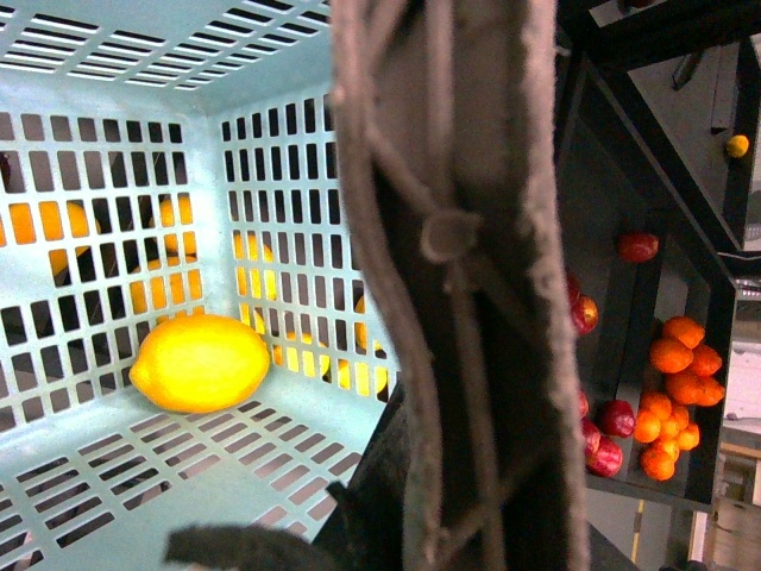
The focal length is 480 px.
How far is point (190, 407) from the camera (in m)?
0.29
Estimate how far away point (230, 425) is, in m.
0.29
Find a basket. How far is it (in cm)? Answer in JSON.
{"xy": [239, 96], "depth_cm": 29.2}
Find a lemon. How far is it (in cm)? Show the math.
Pixel: (200, 363)
Edge pixels: (138, 352), (265, 375)
Size in pixels = sqrt((265 - 138)**2 + (375 - 352)**2) = 129 px
Real size ~ 8.0 cm
Distance from the camera = focal length * real size / size in pixels = 480 * 8.0 / 129 = 29.8 cm
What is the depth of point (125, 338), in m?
0.30
